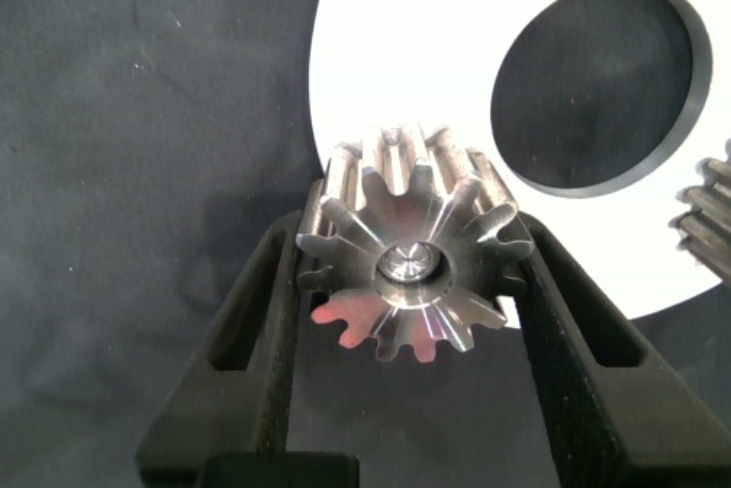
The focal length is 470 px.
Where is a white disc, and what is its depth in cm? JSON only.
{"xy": [412, 42], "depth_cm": 10.9}
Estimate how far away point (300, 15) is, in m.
0.11
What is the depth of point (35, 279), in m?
0.15
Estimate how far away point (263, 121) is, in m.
0.12
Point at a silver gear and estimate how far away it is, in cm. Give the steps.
Pixel: (415, 256)
Opposite edges: (298, 244), (531, 244)
Size in pixels = 531 − 298 = 233 px
Physical size ≈ 4.9 cm
Depth = focal length × physical size / size in pixels = 470 × 4.9 / 233 = 9.9 cm
